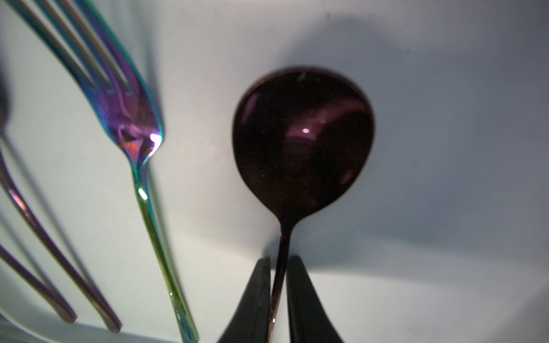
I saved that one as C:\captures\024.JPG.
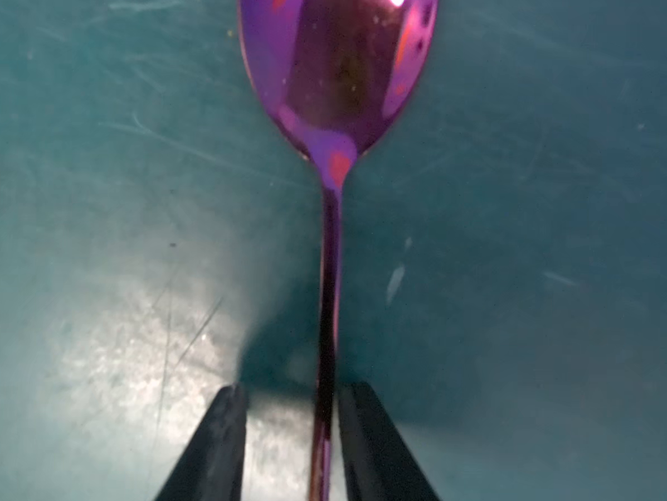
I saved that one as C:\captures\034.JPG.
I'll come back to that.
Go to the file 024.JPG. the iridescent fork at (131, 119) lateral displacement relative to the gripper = Left: 6 centimetres
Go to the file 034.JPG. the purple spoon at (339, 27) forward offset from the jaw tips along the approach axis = 2 centimetres
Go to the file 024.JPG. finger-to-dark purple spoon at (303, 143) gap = 7 centimetres
